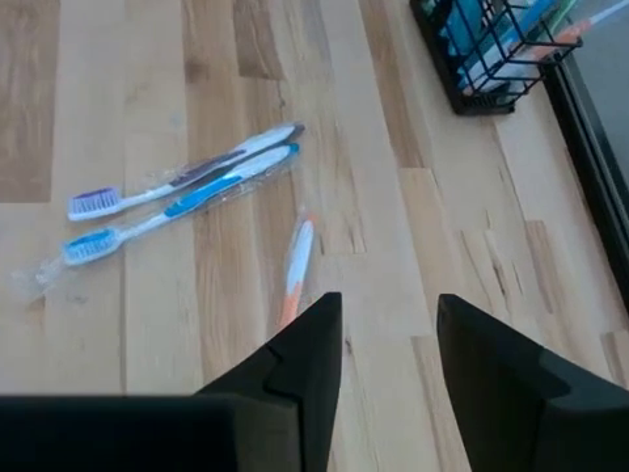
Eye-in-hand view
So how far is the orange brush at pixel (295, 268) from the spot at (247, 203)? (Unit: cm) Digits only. 6.1
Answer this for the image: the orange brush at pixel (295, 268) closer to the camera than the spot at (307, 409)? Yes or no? No.
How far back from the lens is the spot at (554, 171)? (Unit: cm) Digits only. 44.0
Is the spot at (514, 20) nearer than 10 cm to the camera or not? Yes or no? No.
